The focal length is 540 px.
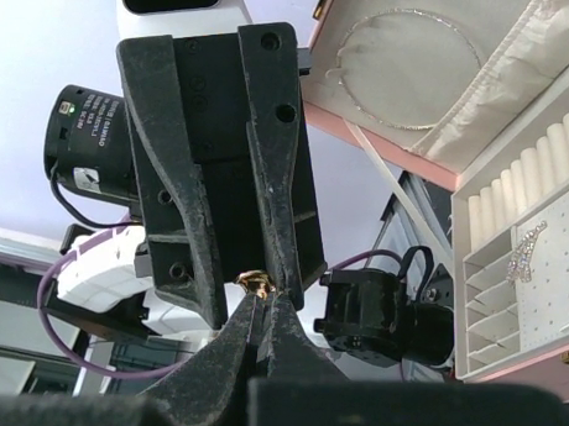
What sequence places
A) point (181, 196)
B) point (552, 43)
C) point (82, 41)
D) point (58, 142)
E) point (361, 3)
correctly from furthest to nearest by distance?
point (82, 41), point (361, 3), point (552, 43), point (58, 142), point (181, 196)

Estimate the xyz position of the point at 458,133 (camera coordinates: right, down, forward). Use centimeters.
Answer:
(13.8, -6.2, 42.6)

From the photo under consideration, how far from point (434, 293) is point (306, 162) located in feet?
1.417

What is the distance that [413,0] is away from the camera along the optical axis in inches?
14.35

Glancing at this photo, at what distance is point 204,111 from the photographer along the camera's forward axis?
216mm

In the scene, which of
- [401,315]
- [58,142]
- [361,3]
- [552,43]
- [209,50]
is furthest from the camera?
[401,315]

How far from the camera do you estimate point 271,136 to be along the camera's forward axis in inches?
7.65

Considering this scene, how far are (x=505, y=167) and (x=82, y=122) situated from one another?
0.312 m

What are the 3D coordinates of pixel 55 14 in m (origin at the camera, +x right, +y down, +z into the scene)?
(-0.283, -0.245, 0.674)

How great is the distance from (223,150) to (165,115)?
3.0 centimetres

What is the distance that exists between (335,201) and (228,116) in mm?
621

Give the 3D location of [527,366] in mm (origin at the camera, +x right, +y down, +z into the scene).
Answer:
(149, 94, 321)

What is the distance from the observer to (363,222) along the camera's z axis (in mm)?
850

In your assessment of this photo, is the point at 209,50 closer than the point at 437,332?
Yes

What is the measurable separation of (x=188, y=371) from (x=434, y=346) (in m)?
0.467

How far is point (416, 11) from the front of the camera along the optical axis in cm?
36.9

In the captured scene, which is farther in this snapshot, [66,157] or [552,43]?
[552,43]

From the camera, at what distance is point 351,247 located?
0.873m

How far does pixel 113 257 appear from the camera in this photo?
1.439 ft

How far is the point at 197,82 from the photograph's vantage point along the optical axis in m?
0.216

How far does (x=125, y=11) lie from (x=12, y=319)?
3.353 meters

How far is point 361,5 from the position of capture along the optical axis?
37.7 cm

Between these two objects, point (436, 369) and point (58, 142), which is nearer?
point (58, 142)
